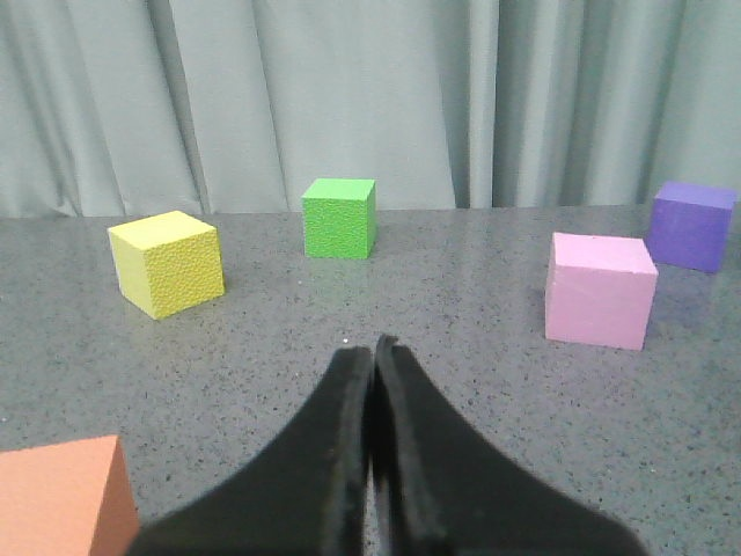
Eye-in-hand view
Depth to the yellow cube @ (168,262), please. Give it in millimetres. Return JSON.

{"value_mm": 428}

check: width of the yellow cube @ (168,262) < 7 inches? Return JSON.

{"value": true}

